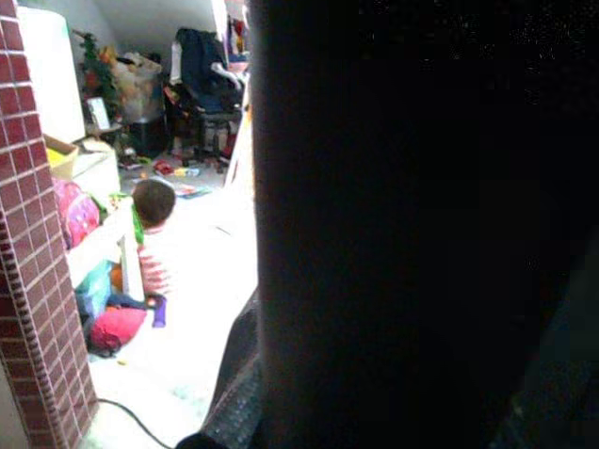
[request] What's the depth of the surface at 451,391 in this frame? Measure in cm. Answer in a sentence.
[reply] Looking through the camera, the surface at 451,391 is about 6.3 centimeters away.
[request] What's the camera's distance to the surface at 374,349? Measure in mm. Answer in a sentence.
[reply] Along the camera's viewing axis, the surface at 374,349 is 60 millimeters out.
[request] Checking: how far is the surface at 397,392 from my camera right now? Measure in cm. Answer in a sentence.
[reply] The z-distance from the camera to the surface at 397,392 is 6.3 centimeters.
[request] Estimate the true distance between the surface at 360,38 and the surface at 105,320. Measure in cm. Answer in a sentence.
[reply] A string stretched from the surface at 360,38 to the surface at 105,320 would measure 137.0 centimeters.
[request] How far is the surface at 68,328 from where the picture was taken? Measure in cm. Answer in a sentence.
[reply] The surface at 68,328 is at a depth of 84.9 centimeters.
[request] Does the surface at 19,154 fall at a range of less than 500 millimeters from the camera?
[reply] no
